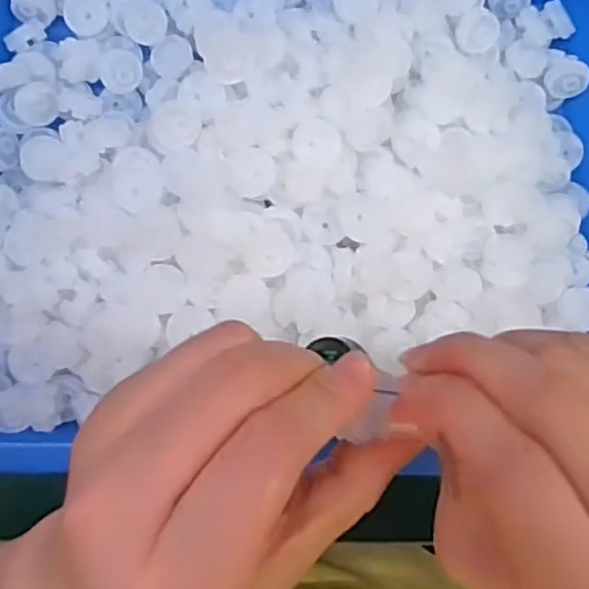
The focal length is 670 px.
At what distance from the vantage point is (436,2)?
30.4 cm

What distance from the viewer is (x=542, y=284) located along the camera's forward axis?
0.308 meters

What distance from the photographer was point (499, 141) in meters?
0.299

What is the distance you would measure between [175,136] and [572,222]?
7.32 inches

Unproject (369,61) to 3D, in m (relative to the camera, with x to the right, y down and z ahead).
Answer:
(0.032, -0.102, 0.283)

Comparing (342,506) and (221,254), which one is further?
(221,254)

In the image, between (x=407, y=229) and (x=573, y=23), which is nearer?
(x=407, y=229)

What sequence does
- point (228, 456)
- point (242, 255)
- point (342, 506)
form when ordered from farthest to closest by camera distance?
point (242, 255), point (342, 506), point (228, 456)

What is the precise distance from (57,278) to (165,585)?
17.1 centimetres

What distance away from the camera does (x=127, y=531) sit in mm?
151

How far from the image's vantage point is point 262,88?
289 mm

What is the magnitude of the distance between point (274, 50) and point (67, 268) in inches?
5.16

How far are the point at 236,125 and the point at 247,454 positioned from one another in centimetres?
17.1

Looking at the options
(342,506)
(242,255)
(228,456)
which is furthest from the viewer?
(242,255)

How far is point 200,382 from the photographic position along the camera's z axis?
0.549 ft

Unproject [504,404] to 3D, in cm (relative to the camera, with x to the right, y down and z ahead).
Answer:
(4.9, 2.5, 16.1)

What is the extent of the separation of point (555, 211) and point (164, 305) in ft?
0.597

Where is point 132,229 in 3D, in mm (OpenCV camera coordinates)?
(-70, -29, 286)

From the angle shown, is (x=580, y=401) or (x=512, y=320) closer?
(x=580, y=401)

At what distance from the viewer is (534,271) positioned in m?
0.304

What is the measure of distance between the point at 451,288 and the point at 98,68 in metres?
0.192

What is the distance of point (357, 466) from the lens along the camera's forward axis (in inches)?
7.50

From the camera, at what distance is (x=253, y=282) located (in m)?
0.278
